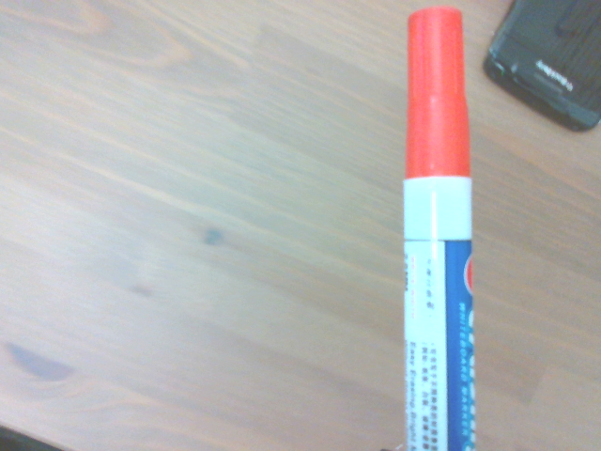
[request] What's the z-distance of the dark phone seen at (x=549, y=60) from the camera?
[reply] About 25.4 cm from the camera.
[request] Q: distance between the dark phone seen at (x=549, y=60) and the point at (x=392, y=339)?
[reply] That's roughly 14.7 cm.
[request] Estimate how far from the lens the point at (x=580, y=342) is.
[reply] Approximately 27.7 cm.
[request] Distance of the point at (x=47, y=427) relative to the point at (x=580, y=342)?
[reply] approx 26.3 cm
